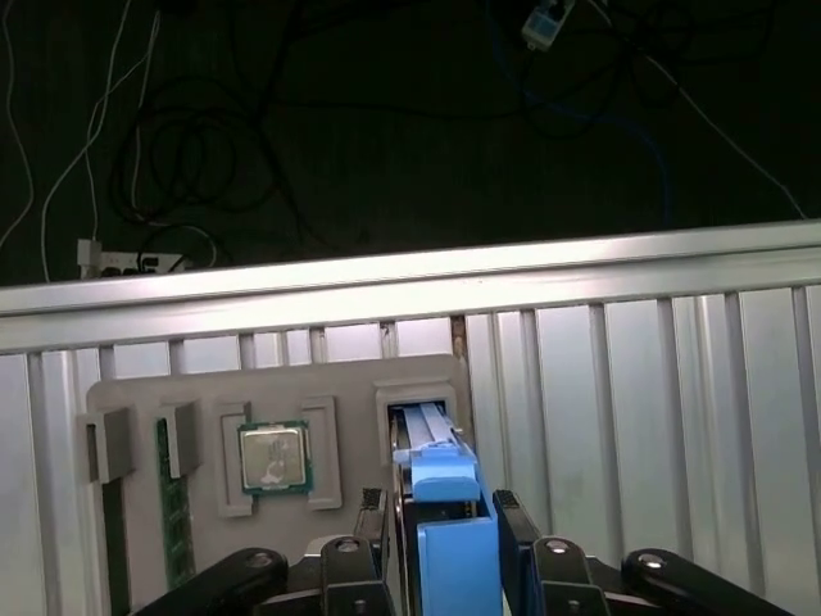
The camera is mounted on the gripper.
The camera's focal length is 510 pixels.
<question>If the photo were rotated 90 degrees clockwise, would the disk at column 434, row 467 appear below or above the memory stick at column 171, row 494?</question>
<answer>Below</answer>
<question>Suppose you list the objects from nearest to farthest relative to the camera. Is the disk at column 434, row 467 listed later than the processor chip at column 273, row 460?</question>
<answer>No</answer>
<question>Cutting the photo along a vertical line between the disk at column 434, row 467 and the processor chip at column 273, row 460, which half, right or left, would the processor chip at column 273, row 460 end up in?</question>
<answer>Left</answer>
